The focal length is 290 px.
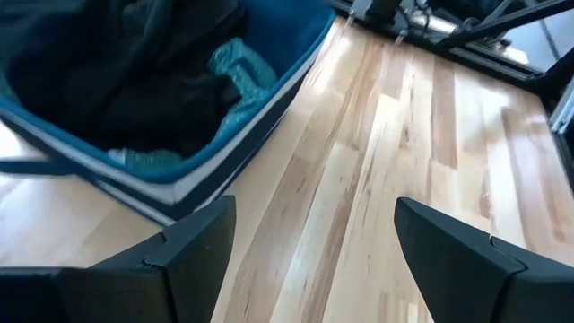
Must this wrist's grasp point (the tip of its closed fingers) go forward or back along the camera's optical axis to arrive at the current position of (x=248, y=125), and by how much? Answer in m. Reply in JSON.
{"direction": "forward", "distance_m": 0.102}

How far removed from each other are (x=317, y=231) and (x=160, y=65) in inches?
9.04

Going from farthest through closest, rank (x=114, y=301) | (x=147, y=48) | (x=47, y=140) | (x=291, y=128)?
(x=291, y=128) > (x=147, y=48) > (x=47, y=140) > (x=114, y=301)

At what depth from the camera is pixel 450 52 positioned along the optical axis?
0.595 metres

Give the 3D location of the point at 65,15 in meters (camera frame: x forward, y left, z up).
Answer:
(0.212, 0.166, 0.110)

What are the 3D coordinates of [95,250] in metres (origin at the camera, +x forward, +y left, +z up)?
(0.255, 0.172, -0.077)

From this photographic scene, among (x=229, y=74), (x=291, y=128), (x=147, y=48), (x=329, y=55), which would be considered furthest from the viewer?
(x=329, y=55)

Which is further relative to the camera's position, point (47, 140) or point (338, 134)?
point (338, 134)

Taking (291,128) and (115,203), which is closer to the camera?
(115,203)

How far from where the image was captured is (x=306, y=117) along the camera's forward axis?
0.412 meters

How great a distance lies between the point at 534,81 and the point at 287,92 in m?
0.591

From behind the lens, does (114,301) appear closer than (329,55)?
Yes

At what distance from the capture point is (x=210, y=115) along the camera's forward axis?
0.277 meters

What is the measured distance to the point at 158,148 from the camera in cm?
28.3

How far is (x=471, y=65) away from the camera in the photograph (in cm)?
59.8

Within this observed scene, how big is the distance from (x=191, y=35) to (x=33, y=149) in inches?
7.93

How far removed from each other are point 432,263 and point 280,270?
0.217 metres

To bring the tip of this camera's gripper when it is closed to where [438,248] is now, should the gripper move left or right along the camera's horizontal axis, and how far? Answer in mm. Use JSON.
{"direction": "right", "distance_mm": 31}

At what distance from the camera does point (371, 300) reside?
28.2 centimetres

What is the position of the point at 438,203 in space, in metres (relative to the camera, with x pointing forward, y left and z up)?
(0.370, -0.191, -0.050)

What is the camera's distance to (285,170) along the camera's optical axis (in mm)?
350

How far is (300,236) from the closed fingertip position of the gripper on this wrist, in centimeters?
20.3

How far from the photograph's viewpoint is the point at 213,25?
30.7 centimetres

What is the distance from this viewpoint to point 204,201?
0.259 m

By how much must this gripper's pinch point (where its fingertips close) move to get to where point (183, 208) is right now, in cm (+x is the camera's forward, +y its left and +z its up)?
(11.1, 9.1, -1.5)

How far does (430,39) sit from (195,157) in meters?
0.601

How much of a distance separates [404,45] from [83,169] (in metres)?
0.610
